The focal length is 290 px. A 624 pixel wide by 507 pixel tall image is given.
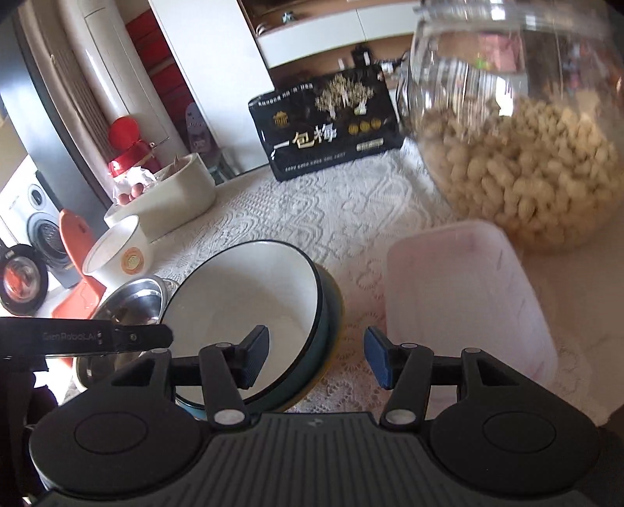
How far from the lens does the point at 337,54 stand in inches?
60.31

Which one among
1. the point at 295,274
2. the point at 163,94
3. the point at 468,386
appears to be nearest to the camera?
the point at 468,386

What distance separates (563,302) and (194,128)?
6.712ft

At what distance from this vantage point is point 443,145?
9.20 inches

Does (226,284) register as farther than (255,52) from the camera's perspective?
No

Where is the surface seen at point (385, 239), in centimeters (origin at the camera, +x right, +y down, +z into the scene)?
(8.0, -2.7, 32.4)

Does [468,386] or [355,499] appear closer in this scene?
[355,499]

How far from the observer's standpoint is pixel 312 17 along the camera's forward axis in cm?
116.4

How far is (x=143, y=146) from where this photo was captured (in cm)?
121.4

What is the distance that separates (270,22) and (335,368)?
1.768 metres

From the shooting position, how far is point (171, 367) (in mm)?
79

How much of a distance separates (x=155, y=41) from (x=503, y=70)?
6.532ft

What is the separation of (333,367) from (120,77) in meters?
1.773

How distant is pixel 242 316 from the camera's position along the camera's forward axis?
0.763ft

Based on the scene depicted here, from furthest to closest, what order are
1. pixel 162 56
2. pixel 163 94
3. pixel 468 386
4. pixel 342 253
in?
1. pixel 163 94
2. pixel 162 56
3. pixel 342 253
4. pixel 468 386

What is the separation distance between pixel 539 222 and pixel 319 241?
0.251 meters

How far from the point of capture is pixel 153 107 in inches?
51.57

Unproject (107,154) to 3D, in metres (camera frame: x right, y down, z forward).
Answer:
(-1.134, -0.594, 1.212)

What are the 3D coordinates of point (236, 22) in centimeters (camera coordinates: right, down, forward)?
(-41.7, -127.5, 110.7)

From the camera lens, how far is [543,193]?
171 millimetres

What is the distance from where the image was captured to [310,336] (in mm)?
160

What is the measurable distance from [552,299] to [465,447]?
24.5cm

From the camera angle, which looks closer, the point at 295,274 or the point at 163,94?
the point at 295,274
